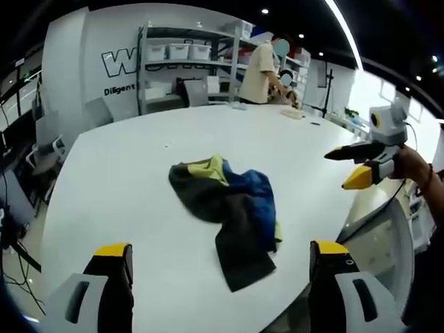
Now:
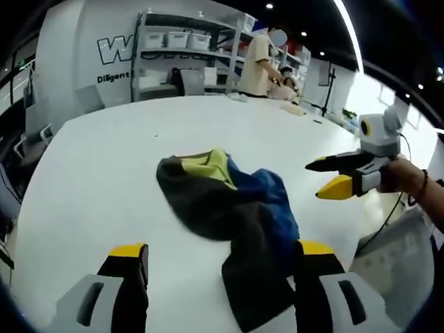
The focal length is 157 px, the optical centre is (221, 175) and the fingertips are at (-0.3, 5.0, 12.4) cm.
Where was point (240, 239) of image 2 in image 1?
[228, 221]
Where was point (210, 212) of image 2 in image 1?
[208, 202]
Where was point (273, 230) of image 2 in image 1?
[254, 214]
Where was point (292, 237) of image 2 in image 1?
[269, 219]
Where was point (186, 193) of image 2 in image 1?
[191, 190]
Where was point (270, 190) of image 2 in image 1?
[255, 185]
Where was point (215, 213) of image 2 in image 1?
[212, 203]
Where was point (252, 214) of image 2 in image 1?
[237, 202]
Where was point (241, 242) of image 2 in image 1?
[228, 223]
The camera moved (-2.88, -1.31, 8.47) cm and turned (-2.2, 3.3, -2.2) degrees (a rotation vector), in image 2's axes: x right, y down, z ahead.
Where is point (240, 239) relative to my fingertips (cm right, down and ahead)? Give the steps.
Same point in image 1: (228, 221)
Lens distortion: too large to triangulate
Depth ≈ 18.5 cm
Right of the camera ≈ 2.5 cm
Down from the camera ≈ 8.2 cm
Offset = (right, down, depth) − fingertips = (2.5, 8.2, 18.5) − (-0.3, 5.0, 12.4) = (2.8, 3.2, 6.1) cm
Would closing now pinch that exact spot? no
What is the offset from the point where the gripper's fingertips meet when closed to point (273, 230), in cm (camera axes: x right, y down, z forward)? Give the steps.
Same point in image 1: (254, 214)
Lens distortion: too large to triangulate
Depth ≈ 20.0 cm
Right of the camera ≈ 7.3 cm
Down from the camera ≈ 7.7 cm
Offset = (right, down, depth) − fingertips = (7.3, 7.7, 20.0) − (-0.3, 5.0, 12.4) = (7.6, 2.7, 7.6) cm
Would closing now pinch that exact spot? no
